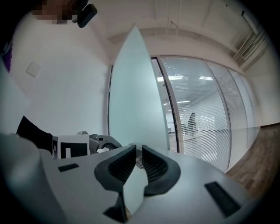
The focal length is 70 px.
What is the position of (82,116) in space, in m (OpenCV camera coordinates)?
(-0.543, 0.033, 0.514)

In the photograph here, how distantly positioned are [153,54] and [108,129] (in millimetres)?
1565

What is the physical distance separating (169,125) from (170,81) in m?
0.634

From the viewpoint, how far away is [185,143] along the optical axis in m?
0.684

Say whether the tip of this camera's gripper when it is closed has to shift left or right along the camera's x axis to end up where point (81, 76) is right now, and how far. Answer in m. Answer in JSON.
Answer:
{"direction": "left", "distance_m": 0.580}

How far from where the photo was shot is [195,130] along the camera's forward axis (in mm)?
703

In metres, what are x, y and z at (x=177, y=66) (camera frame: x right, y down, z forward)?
(0.653, -0.809, 0.942)

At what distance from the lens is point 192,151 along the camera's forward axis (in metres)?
0.647

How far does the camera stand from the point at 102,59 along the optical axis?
828 mm

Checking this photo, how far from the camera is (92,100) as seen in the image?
673 millimetres

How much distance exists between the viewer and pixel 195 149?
0.646m

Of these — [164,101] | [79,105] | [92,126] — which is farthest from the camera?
[164,101]

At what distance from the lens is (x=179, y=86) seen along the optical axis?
0.855 m

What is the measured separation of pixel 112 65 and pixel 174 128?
62.39 inches

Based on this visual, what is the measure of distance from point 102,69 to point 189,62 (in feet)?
5.173

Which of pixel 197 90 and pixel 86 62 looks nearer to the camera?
pixel 86 62

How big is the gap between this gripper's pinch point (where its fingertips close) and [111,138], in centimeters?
12.0

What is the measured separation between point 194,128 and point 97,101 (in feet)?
4.270

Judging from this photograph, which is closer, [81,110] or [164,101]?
[81,110]

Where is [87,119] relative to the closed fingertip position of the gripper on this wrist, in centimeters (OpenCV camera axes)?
(-52.5, 1.9, 46.9)

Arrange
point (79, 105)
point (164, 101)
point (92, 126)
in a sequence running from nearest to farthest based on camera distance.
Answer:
point (79, 105) < point (92, 126) < point (164, 101)

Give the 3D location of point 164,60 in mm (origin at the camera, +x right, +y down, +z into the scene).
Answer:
(469, -965, 1001)

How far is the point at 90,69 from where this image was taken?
1.944 ft

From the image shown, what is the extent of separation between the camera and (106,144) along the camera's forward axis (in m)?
0.177

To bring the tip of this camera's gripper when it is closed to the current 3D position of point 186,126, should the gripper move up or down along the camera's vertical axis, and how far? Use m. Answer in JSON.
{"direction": "down", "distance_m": 0.119}

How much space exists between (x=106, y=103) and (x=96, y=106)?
226 mm

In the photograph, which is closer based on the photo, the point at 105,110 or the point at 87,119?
the point at 87,119
